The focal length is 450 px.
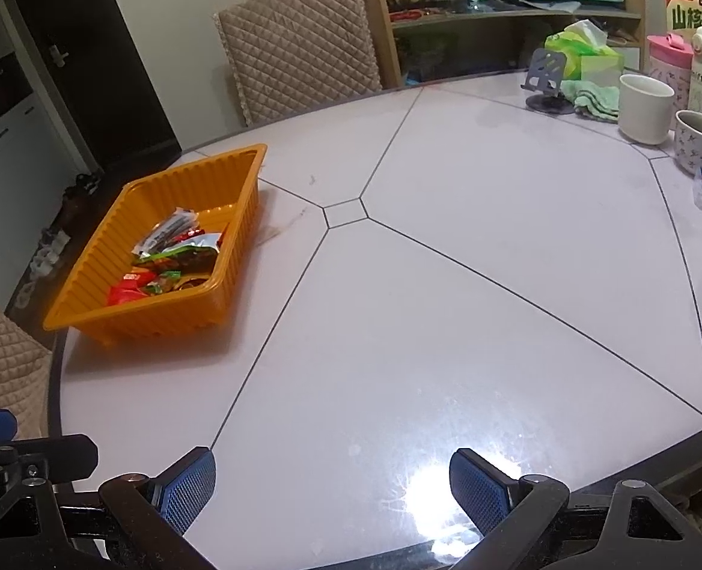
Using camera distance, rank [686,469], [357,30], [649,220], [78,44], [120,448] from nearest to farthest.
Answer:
[686,469]
[120,448]
[649,220]
[357,30]
[78,44]

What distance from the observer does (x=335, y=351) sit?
0.369 m

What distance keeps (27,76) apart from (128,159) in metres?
1.062

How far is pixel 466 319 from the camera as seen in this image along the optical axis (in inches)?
14.38

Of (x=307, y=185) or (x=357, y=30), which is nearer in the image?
(x=307, y=185)

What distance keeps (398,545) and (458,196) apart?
375 mm

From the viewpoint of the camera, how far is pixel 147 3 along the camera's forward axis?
1181 millimetres

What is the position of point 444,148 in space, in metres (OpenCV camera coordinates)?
(0.127, -0.189, 0.585)

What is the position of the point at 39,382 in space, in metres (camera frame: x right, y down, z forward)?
(-0.769, 0.217, 0.897)

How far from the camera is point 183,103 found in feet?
4.827

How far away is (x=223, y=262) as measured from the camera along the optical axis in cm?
37.3

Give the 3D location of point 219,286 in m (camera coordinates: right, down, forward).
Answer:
(-0.107, 0.000, 0.357)

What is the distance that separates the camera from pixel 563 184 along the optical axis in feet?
1.582

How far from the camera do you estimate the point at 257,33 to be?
3.808 ft

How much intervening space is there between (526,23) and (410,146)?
1.120 metres

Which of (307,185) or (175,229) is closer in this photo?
(175,229)

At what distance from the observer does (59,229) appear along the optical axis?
2.352 m

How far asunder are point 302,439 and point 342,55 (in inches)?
48.33

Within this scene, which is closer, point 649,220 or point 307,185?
point 649,220

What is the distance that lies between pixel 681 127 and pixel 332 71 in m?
1.047

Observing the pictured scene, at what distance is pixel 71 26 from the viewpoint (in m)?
2.254

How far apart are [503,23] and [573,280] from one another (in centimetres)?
148.6

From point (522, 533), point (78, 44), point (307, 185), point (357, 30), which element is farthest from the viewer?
point (78, 44)
